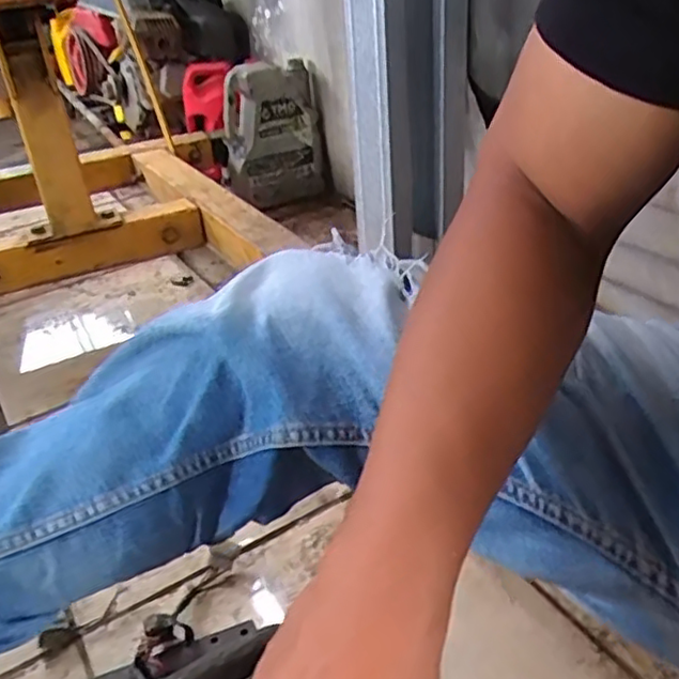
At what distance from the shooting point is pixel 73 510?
0.428 m

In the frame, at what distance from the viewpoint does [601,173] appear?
309 mm

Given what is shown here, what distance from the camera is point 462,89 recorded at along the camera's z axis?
32.63 inches

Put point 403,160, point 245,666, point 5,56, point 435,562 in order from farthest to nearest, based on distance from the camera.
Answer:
point 5,56 → point 403,160 → point 245,666 → point 435,562

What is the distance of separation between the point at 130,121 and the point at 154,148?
0.472 m

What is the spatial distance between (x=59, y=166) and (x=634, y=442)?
100.2cm

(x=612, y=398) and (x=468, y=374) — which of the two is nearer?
(x=468, y=374)

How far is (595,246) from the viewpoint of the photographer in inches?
13.61

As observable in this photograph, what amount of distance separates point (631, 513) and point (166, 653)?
1.574ft

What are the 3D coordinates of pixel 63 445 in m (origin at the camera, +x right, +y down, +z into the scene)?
(-0.181, 0.069, 0.452)

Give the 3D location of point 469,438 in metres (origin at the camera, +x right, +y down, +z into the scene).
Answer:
(0.055, 0.042, 0.292)

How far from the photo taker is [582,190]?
31.6cm

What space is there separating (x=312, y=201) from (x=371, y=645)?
1424mm

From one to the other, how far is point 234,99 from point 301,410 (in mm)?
1241

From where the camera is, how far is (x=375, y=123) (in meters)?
0.791

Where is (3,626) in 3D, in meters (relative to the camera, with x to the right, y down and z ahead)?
(-0.215, 0.184, 0.443)

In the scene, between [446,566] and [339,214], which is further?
[339,214]

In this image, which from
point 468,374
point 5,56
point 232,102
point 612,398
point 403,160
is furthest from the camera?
point 232,102

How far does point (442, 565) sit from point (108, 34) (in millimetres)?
1901

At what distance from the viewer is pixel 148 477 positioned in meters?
0.434

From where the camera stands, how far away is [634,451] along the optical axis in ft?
1.199

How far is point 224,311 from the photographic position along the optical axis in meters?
0.448

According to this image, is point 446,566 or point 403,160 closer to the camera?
point 446,566
